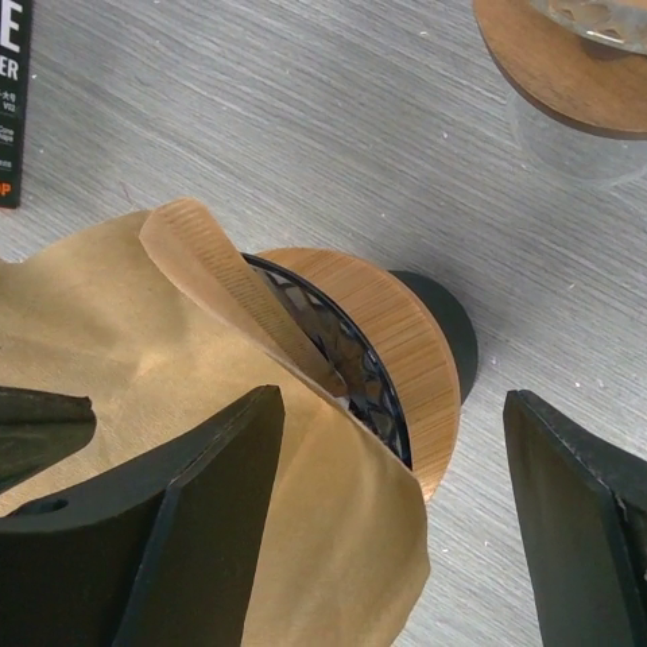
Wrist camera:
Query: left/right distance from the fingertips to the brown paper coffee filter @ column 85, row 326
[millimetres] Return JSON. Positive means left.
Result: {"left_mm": 68}
